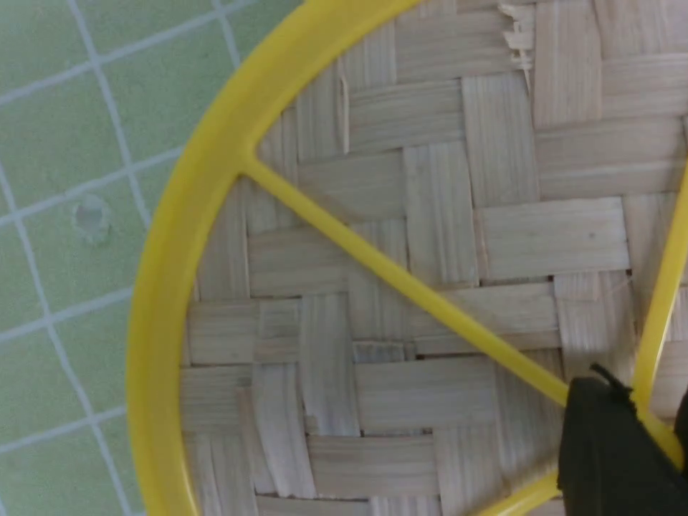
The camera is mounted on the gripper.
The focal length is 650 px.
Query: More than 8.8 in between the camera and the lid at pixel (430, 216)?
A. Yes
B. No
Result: B
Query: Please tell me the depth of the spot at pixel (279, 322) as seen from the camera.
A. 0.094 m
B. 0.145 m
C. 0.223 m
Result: B
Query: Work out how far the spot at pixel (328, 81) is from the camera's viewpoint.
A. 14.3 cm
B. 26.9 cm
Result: A
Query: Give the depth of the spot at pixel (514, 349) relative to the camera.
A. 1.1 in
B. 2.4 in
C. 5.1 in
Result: C
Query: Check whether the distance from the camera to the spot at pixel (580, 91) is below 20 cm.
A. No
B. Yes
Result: B
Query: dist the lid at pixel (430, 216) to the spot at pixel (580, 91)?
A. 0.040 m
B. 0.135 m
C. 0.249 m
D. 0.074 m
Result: A
